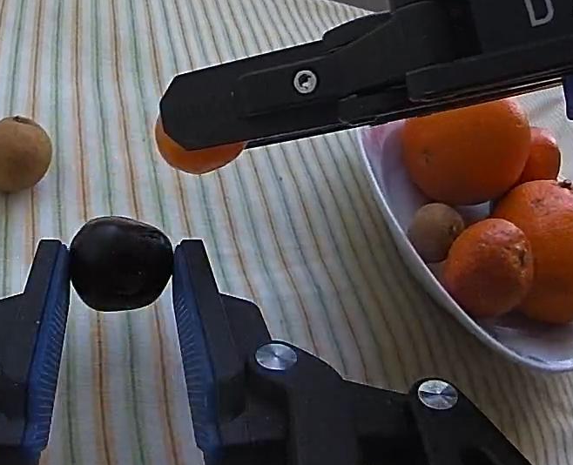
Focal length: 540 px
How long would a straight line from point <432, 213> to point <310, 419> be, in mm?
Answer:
about 164 mm
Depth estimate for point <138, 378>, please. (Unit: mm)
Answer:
about 148 mm
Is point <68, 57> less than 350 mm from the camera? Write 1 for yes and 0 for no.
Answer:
1
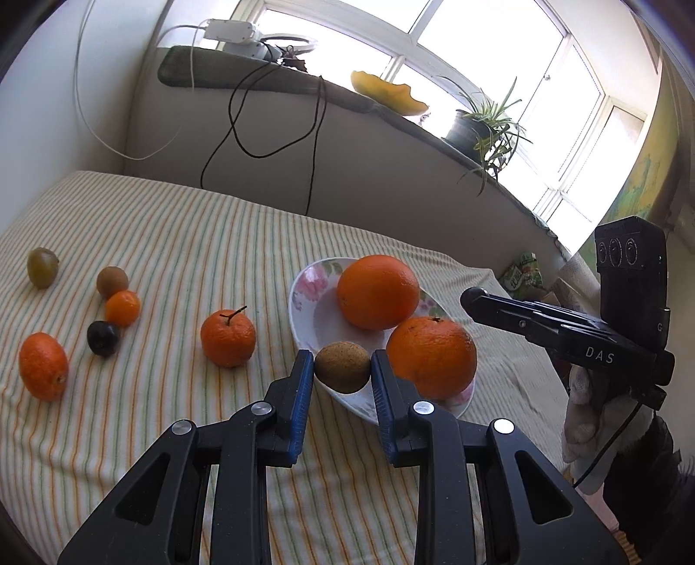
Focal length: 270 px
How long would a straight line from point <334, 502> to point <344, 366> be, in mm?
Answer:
about 92 mm
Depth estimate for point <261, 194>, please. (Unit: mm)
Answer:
about 499 mm
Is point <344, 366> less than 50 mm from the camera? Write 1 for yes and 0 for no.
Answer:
0
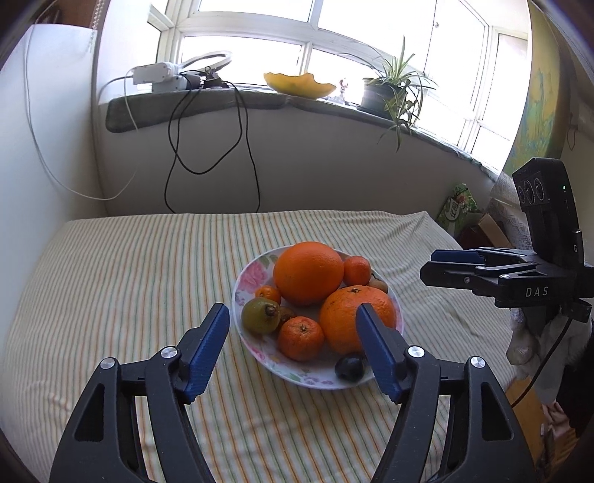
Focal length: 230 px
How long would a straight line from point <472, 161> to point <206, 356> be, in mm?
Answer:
about 1031 mm
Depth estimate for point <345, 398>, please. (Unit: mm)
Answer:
about 169 mm
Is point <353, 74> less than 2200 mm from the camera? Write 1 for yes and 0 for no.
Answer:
1
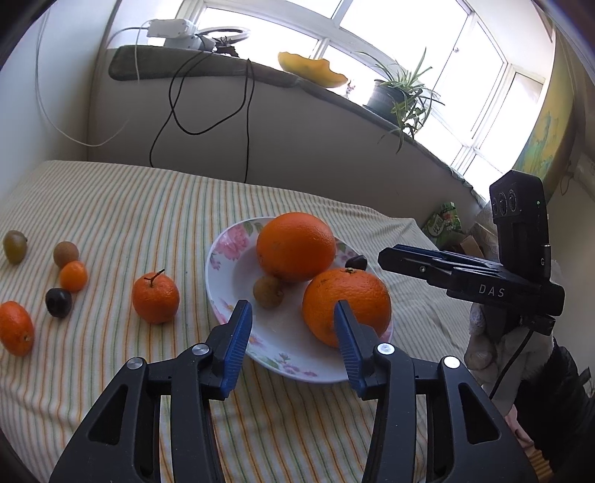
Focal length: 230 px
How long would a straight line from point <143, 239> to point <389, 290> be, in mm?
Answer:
about 298 mm
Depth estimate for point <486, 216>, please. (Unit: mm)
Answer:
about 849 mm
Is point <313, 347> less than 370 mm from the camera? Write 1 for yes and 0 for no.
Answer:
1
